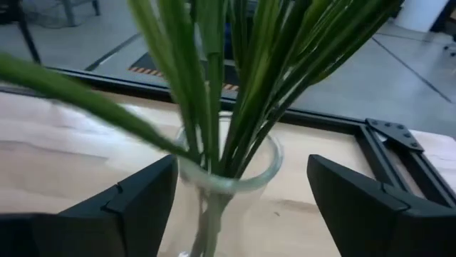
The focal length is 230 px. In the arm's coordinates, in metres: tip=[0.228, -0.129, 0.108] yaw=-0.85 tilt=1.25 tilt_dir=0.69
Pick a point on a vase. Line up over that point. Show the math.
Vase: pixel (221, 197)
Spot straight below the gripper: (243, 192)
Error right in the picture: about -0.011 m
Error up in the picture: about 0.001 m
Picture right, in the arm's axes = (cos(yaw), sin(yaw)) = (cos(-0.85), sin(-0.85)) = (0.660, -0.751)
Picture up, in the arm's axes = (-sin(yaw), cos(yaw)) = (0.751, 0.660)
Move = error right * picture right + error up * picture up = -0.011 * (0.660, -0.751) + 0.001 * (0.751, 0.660) = (-0.007, 0.009) m
Goal = tip + move = (0.228, -0.129) + (-0.007, 0.009) = (0.221, -0.120) m
Distance to move = sqrt((-0.007)^2 + 0.009^2) = 0.011 m
Lined up to begin with (within 0.02 m)? 0.011 < 0.02, so yes
